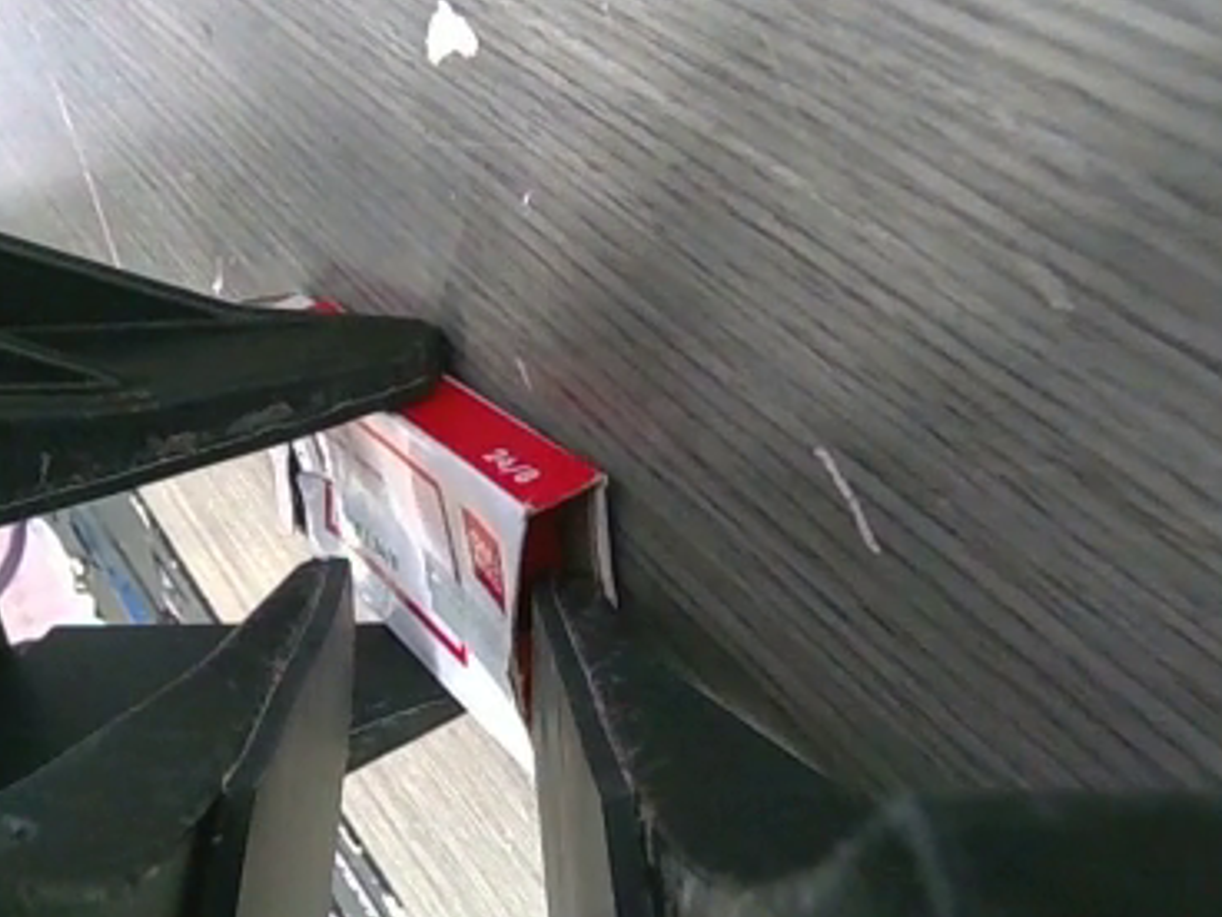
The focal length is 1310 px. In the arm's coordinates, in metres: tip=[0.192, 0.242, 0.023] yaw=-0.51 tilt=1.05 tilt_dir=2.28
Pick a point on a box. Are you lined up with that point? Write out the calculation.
Box: pixel (449, 500)
Where the gripper would land if lowered straight down: (471, 573)
Gap right in the picture ≈ -0.005 m
Gap up in the picture ≈ 0.007 m
Picture right, in the arm's axes = (cos(yaw), sin(yaw)) = (cos(-0.51), sin(-0.51)) = (0.873, -0.488)
Picture up, in the arm's axes = (-sin(yaw), cos(yaw)) = (0.488, 0.873)
Move = gap right × picture right + gap up × picture up = -0.005 × (0.873, -0.488) + 0.007 × (0.488, 0.873) = (-0.001, 0.009) m
Target = tip + move = (0.192, 0.242) + (-0.001, 0.009) = (0.191, 0.251) m
Length of the move = √((-0.001)² + 0.009²) = 0.009 m
Lined up (within 0.02 m)? 0.009 < 0.02, so yes
